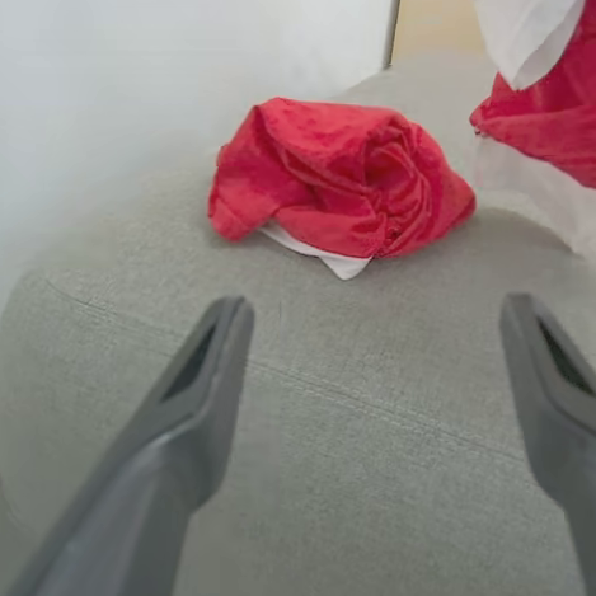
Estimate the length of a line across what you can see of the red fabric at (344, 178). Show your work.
Actual size ~ 19.4 cm
Opposite edges: (218, 161), (473, 197)
Size in pixels = sqrt((473 - 218)**2 + (197 - 161)**2) = 258 px
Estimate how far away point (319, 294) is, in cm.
41.1
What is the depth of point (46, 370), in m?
0.414
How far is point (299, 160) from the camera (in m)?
0.428
